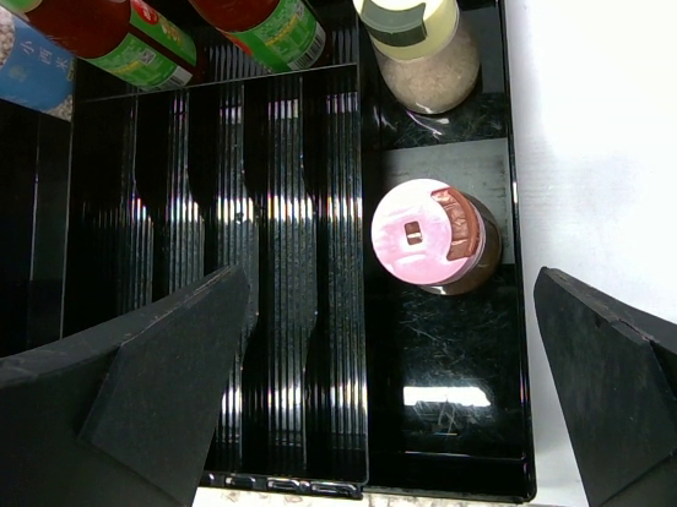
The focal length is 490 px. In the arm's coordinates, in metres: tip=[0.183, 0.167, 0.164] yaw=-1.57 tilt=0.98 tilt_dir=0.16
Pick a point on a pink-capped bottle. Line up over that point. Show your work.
Pink-capped bottle: at (423, 235)
Spot straight below the gripper: (422, 274)
Gap right in the picture ≈ 0.000 m
Gap up in the picture ≈ 0.017 m
Picture right, in the arm's axes = (cos(yaw), sin(yaw)) = (cos(-1.57), sin(-1.57)) = (0.001, -1.000)
Picture up, in the arm's axes = (-sin(yaw), cos(yaw)) = (1.000, 0.001)
Move = gap right × picture right + gap up × picture up = 0.000 × (0.001, -1.000) + 0.017 × (1.000, 0.001) = (0.017, 0.000) m
Goal = tip + move = (0.183, 0.167) + (0.017, 0.000) = (0.200, 0.167) m
Distance to move = √(0.017² + 0.000²) = 0.017 m
Lined up before the move (within 0.02 m)? 0.017 < 0.02, so yes
